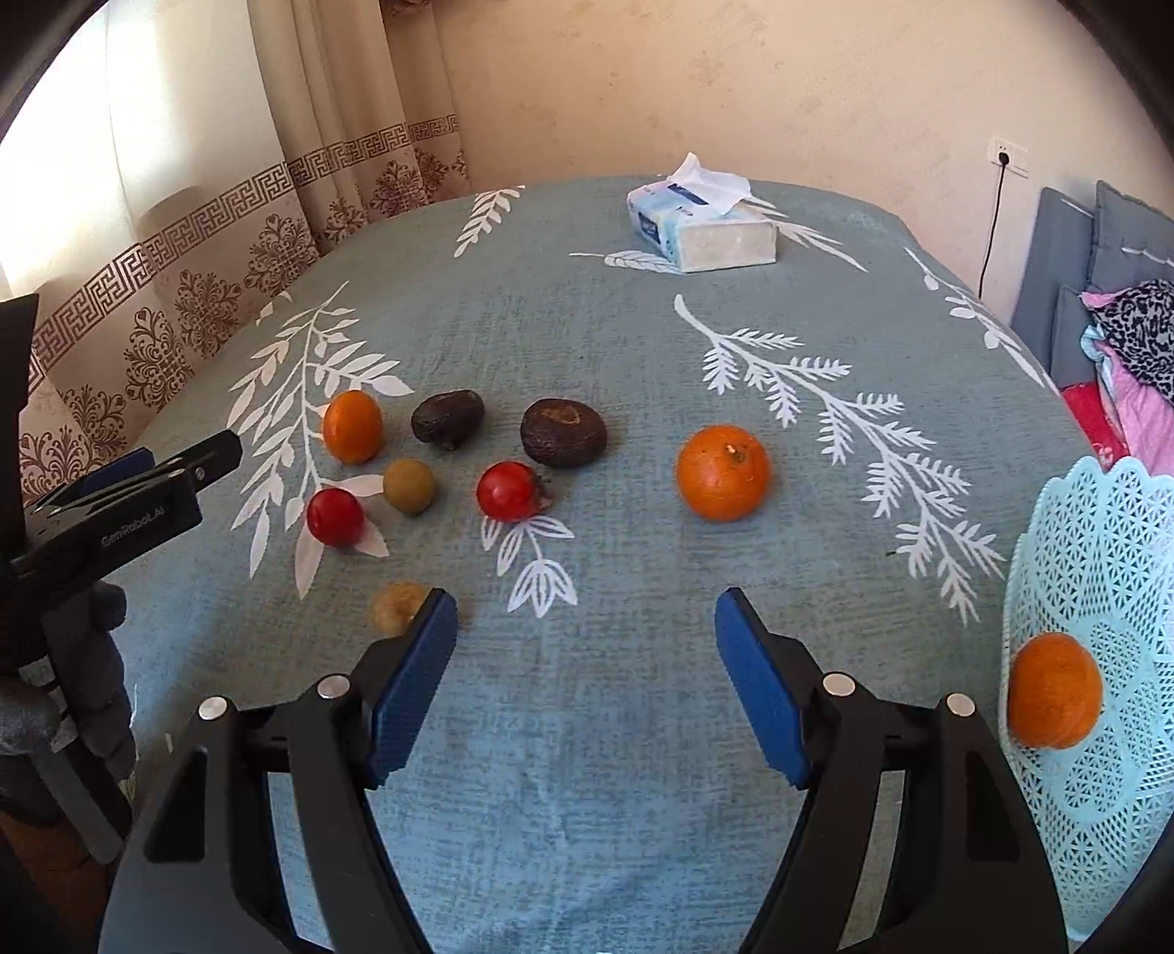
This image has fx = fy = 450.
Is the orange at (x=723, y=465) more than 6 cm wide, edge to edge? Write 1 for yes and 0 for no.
0
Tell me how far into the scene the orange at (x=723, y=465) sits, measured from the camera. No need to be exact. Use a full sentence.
The camera sees the orange at (x=723, y=465) at a depth of 17 cm.
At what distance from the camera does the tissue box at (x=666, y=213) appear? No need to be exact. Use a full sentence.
Seen from the camera, the tissue box at (x=666, y=213) lies at a depth of 32 cm.
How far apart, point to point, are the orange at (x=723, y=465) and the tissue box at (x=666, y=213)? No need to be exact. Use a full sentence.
Taking depth into account, the orange at (x=723, y=465) and the tissue box at (x=666, y=213) are 26 cm apart.
